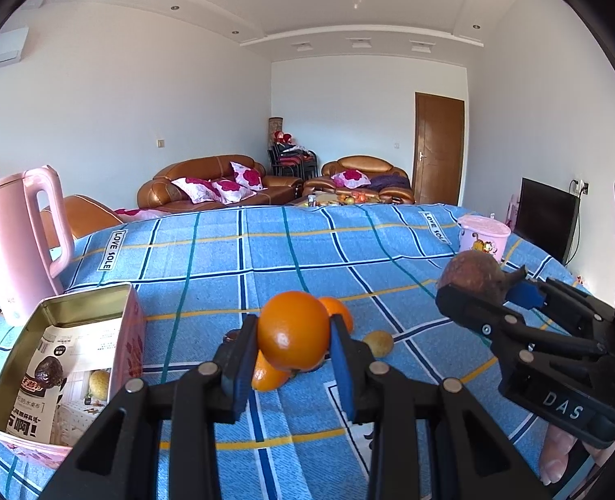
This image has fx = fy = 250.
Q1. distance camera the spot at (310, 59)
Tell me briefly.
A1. About 3.55 meters from the camera.

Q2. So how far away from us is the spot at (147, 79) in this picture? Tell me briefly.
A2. It's 1.75 meters away.

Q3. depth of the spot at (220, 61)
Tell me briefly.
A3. Around 2.64 meters.

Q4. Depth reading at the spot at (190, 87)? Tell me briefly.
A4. The camera is 2.34 meters from the spot at (190, 87).

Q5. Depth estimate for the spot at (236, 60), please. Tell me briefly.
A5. I'd say 2.91 meters.

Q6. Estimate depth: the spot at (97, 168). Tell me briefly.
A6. Somewhere near 1.55 meters.

